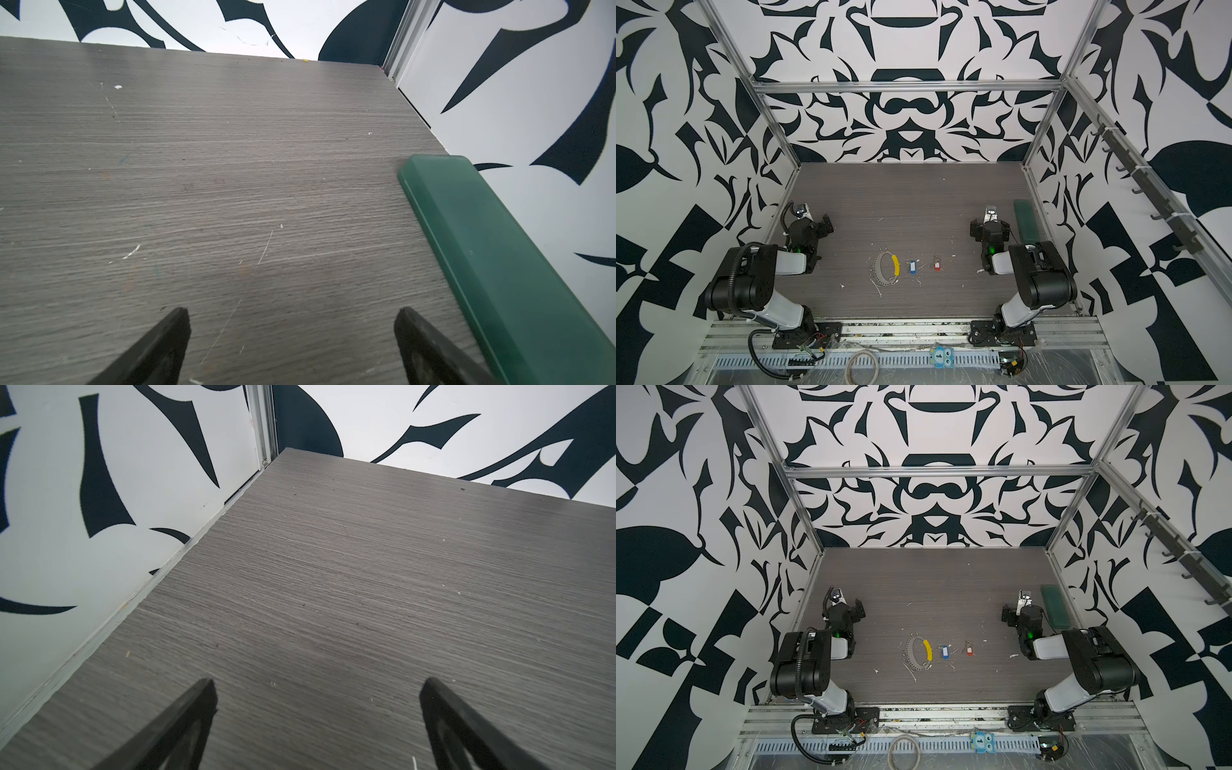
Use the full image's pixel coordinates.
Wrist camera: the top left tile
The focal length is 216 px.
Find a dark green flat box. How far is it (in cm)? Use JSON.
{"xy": [499, 267], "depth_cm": 15.6}
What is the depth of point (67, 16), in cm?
31.2
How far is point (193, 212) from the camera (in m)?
0.177
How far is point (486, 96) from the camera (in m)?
0.291
